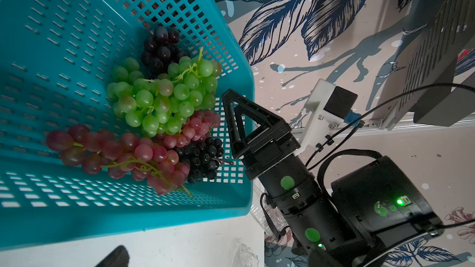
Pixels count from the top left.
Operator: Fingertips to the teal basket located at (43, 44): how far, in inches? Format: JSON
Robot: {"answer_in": 9.0}
